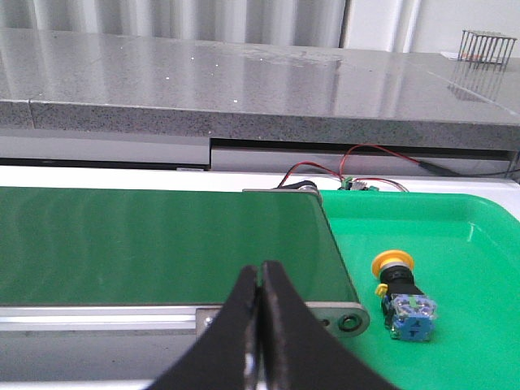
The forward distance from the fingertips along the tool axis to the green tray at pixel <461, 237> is 31.5 cm.
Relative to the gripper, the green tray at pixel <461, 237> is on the right.
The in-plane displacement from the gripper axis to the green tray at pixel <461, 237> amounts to 22.7 cm right and 14.7 cm down.
